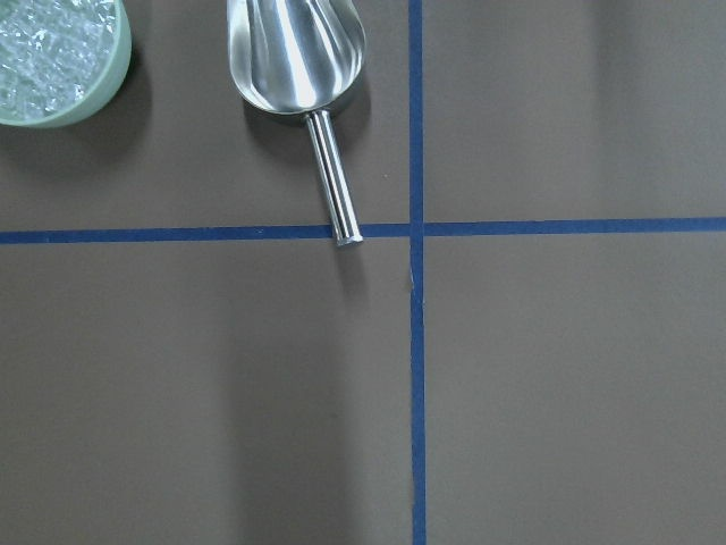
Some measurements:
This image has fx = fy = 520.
How far is the spot at pixel <437, 95> from where the picture was taken in mm?
Answer:
396
How far is the spot at pixel <648, 332> from where the picture was taken in mm?
Answer:
381
How far is the spot at pixel <364, 525> from where the picture was taken in mm?
Answer:
389
